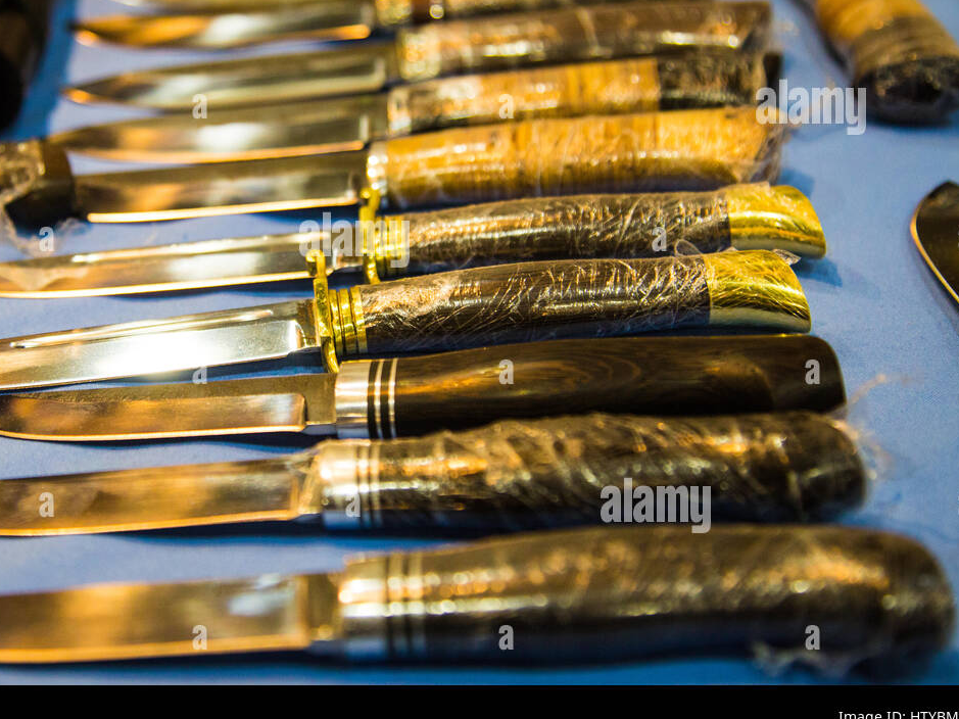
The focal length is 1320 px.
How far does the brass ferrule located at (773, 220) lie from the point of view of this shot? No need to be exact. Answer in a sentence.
From the viewpoint of this photo, the brass ferrule located at (773, 220) is 39 centimetres away.

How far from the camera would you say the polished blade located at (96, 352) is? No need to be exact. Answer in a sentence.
From the lens, the polished blade located at (96, 352) is about 38 centimetres away.

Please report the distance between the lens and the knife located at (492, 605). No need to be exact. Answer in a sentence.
Seen from the camera, the knife located at (492, 605) lies at a depth of 30 centimetres.

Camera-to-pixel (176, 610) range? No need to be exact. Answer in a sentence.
Pixel (176, 610) is at a depth of 31 centimetres.

